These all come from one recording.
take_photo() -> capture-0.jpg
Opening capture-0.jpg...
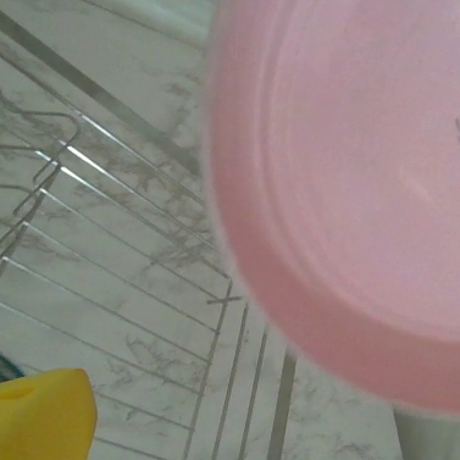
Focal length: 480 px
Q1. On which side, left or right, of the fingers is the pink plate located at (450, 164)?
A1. Right

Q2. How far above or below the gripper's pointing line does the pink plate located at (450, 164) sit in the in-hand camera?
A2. Up 2.4 cm

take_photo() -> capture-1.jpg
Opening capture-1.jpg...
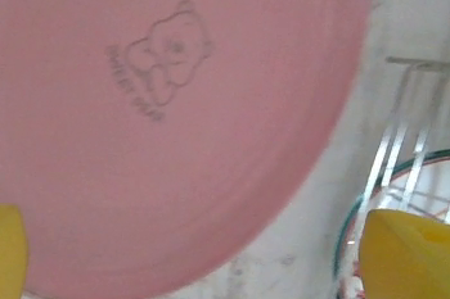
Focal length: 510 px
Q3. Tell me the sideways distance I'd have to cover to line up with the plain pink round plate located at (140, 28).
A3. Left 2.1 cm

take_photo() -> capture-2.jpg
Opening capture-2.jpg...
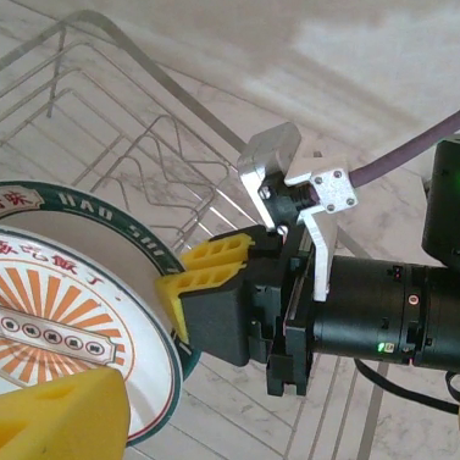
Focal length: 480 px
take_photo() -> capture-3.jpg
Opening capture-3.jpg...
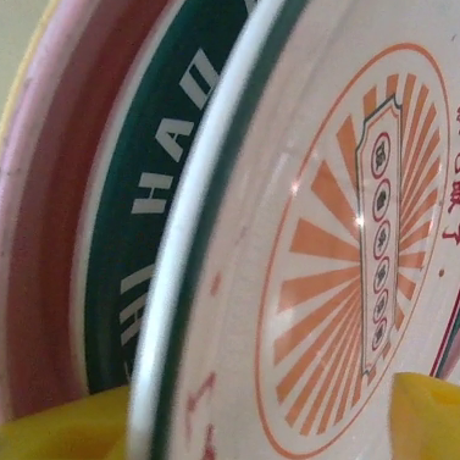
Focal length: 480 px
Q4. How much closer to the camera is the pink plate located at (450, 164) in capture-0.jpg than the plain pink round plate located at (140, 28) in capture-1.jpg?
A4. 4.6 cm

